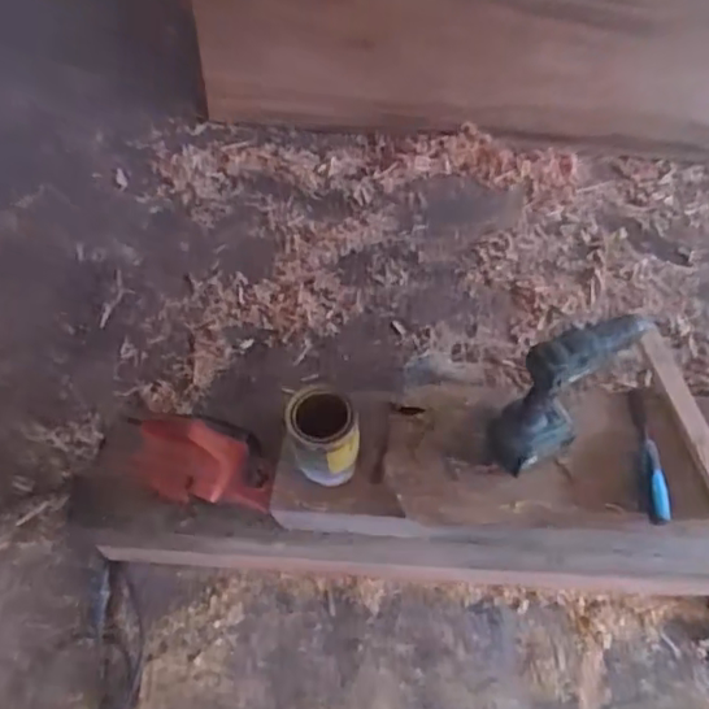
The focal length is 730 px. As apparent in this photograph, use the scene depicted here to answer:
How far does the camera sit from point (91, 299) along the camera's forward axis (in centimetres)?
173.5

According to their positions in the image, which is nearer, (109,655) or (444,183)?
(109,655)

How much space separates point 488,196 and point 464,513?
3.595ft

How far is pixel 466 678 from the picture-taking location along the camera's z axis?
1249mm

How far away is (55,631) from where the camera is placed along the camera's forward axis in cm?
128.3

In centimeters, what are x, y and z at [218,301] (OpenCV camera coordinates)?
(-32.1, -12.4, 173.5)

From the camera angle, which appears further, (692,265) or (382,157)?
(382,157)

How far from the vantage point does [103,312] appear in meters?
1.703

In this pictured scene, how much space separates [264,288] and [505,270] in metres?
0.569

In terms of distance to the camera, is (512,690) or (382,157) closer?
(512,690)

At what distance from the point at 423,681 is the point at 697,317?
0.967m

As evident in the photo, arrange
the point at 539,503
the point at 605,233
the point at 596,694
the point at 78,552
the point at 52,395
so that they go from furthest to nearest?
the point at 605,233, the point at 52,395, the point at 78,552, the point at 596,694, the point at 539,503

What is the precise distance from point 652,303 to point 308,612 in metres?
0.998

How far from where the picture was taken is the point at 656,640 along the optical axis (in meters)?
1.262

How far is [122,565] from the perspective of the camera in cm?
135.0

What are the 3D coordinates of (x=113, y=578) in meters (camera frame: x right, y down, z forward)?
(-0.444, 0.413, 1.352)

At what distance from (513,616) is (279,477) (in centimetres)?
51.0

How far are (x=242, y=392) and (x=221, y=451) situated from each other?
1.253ft

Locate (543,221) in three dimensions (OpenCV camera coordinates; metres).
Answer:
(0.447, -0.315, 1.732)

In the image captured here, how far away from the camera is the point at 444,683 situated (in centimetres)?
124.5

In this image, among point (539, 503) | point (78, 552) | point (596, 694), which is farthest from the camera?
point (78, 552)

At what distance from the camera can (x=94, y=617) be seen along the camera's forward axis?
4.287ft

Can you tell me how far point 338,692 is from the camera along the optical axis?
1.237m
